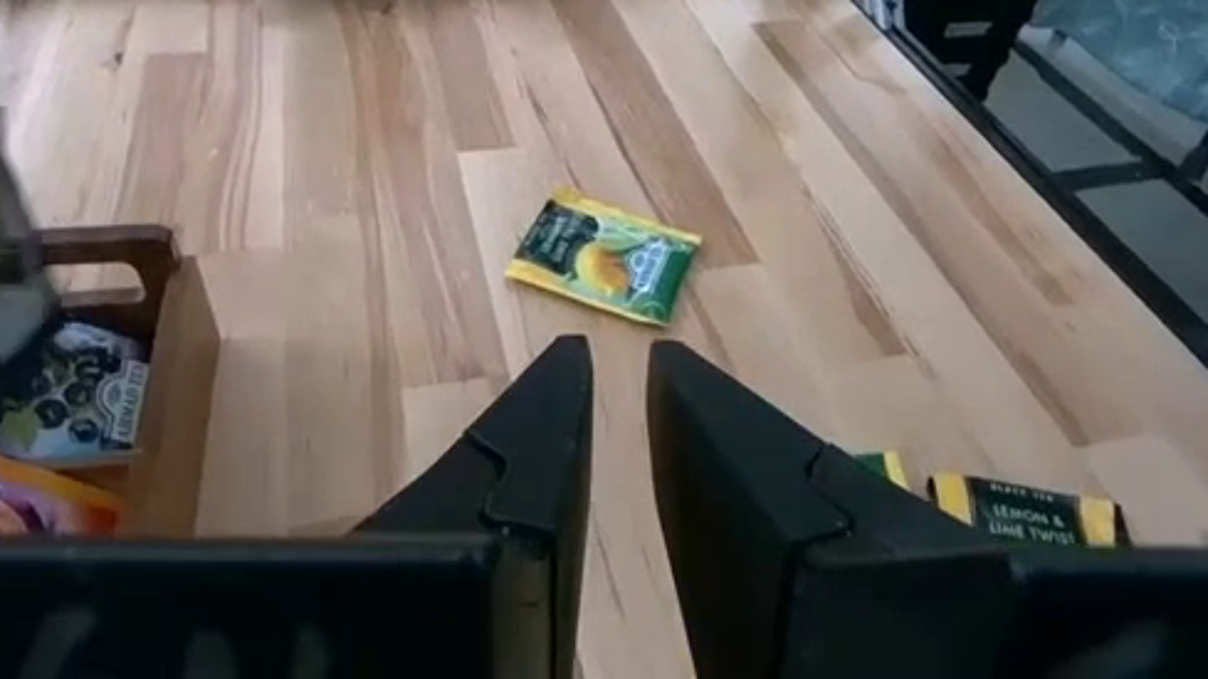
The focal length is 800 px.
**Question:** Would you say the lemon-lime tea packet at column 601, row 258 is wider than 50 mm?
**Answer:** Yes

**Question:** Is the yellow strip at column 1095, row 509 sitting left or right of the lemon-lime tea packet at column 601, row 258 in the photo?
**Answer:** Right

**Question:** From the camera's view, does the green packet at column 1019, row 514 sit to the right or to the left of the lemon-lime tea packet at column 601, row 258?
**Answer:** Right

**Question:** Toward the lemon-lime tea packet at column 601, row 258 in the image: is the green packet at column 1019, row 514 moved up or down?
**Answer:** Up

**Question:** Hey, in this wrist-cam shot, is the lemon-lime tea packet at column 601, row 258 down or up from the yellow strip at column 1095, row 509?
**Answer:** Up

